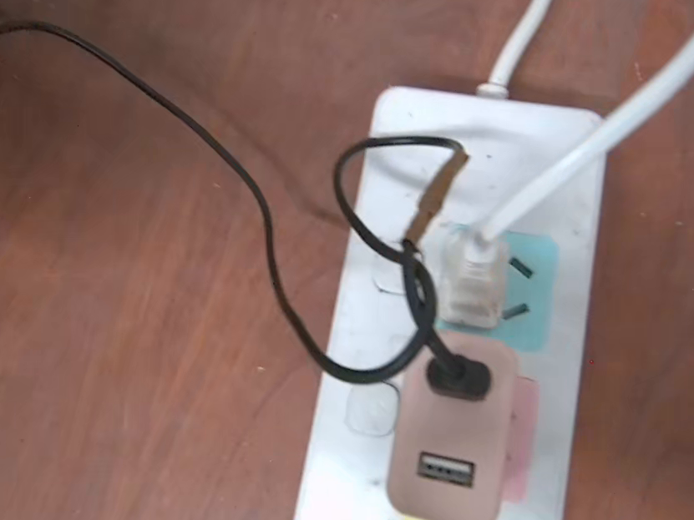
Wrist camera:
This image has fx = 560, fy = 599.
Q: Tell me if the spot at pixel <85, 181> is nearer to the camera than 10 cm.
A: no
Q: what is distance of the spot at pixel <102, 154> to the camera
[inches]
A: The spot at pixel <102, 154> sits about 9.8 in away.
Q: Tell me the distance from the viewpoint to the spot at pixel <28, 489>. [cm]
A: 22.0 cm or so.
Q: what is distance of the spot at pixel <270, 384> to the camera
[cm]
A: Roughly 21.0 cm.
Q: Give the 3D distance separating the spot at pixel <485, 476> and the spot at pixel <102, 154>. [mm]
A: Looks like 204 mm.
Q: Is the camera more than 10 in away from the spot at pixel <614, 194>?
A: no
